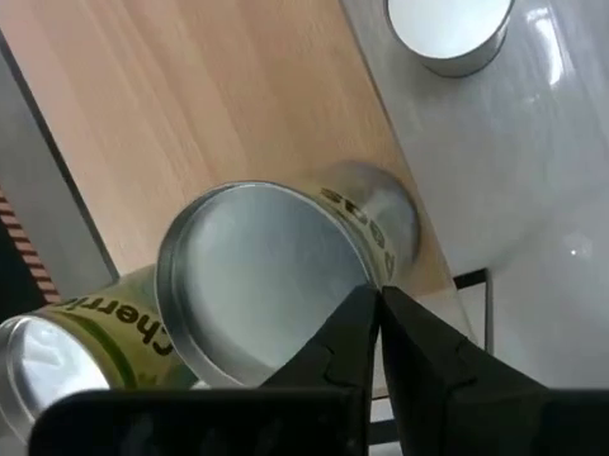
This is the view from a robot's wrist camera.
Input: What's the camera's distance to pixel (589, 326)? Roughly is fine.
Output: approx. 30cm
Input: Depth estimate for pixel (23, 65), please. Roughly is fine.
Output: approx. 26cm
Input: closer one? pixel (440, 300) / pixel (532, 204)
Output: pixel (440, 300)
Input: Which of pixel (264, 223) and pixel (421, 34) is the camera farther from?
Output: pixel (421, 34)
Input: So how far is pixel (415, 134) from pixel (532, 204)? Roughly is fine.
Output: approx. 10cm
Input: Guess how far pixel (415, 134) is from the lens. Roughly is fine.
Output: approx. 32cm
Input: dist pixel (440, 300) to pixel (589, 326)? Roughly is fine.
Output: approx. 20cm
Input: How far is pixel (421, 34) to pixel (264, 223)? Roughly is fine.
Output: approx. 16cm
